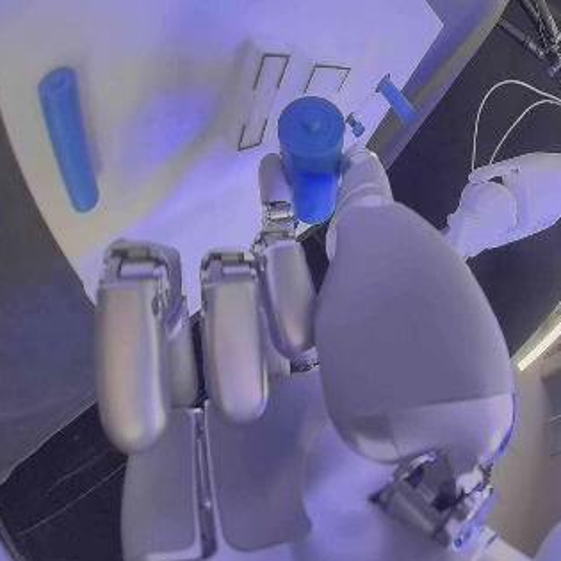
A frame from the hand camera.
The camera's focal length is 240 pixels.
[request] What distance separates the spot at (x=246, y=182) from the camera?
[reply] About 19.6 cm.
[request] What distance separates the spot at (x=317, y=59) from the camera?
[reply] About 13.0 cm.
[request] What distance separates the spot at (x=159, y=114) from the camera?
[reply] About 9.8 cm.
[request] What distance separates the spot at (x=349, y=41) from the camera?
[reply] About 13.1 cm.
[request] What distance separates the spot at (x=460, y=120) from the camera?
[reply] About 50.0 cm.
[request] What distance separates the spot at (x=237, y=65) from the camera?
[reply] About 10.2 cm.
